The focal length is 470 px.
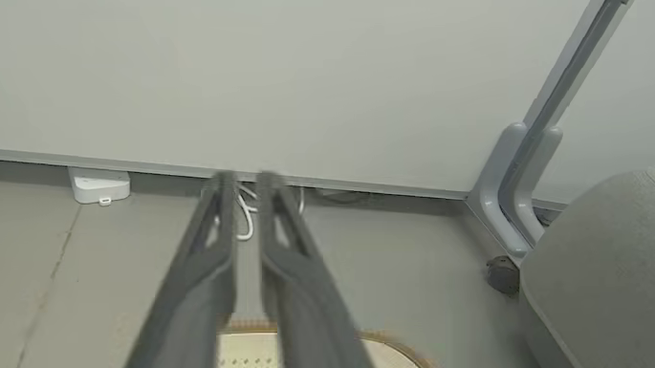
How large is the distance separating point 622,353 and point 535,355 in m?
0.165

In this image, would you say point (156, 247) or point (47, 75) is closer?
point (47, 75)

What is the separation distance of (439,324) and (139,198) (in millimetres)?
537

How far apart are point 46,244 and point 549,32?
84.7cm

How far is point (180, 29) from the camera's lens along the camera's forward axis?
628 millimetres

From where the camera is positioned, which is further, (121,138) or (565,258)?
(121,138)

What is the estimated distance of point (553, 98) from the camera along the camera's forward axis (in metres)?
0.864

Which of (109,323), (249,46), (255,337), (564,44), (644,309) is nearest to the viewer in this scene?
(255,337)

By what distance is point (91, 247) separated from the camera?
68.1cm

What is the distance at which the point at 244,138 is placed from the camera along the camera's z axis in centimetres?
76.5

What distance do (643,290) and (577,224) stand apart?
0.121 m

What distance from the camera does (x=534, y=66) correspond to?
0.809m

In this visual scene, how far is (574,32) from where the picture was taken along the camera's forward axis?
2.574ft

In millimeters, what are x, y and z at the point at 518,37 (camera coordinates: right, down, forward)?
(300, -232, 766)

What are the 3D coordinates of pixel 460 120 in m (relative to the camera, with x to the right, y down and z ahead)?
(0.229, -0.112, 0.846)

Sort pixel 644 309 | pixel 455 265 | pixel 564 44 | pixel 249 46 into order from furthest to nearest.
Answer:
pixel 455 265 → pixel 564 44 → pixel 249 46 → pixel 644 309

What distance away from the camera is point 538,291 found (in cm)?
67.8

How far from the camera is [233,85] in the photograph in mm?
702

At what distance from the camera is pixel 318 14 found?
2.180 ft

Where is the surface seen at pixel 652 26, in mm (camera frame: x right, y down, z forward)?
(528, -259, 807)

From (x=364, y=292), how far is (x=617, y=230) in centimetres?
35.6

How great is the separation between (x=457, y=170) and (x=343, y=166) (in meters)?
0.224

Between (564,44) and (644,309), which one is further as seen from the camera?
(564,44)
